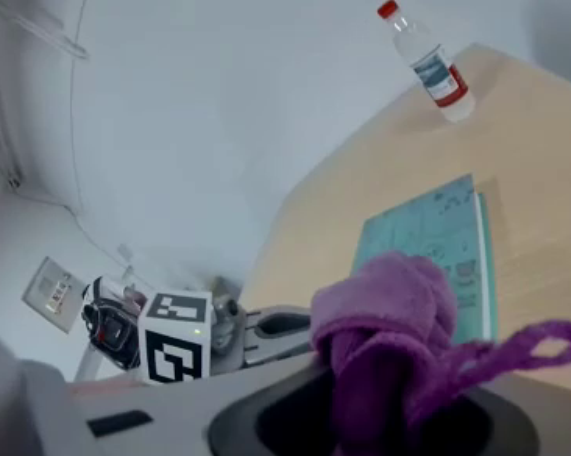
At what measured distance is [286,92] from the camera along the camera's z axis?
852mm

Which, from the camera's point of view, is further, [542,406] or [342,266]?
[342,266]

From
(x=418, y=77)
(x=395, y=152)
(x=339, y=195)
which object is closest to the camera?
(x=418, y=77)

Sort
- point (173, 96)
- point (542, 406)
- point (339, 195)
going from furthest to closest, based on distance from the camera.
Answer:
1. point (173, 96)
2. point (339, 195)
3. point (542, 406)

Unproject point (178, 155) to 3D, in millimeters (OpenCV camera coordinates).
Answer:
(-574, -372, 1270)

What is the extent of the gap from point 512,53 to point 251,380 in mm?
967

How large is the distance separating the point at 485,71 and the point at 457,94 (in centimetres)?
18.3

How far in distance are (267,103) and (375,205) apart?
71.4cm

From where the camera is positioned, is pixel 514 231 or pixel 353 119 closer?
pixel 514 231

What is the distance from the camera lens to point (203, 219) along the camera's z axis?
160.4 cm

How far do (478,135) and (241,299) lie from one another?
0.829 m

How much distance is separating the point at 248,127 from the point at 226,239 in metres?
0.874

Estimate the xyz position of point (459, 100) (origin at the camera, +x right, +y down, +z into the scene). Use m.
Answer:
(0.269, -0.223, 0.292)

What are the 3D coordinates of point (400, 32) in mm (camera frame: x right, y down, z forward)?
(149, -312, 278)

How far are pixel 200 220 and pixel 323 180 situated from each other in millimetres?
1090

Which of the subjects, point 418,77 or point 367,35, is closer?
point 418,77

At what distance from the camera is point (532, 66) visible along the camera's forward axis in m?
0.211

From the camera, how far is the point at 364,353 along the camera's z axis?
73 millimetres

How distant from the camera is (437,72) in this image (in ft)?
0.916

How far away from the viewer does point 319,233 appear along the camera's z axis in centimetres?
56.1

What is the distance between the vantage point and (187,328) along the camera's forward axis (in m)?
0.208

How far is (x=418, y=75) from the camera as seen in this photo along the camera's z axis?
307 millimetres

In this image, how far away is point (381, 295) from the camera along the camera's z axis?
87 millimetres
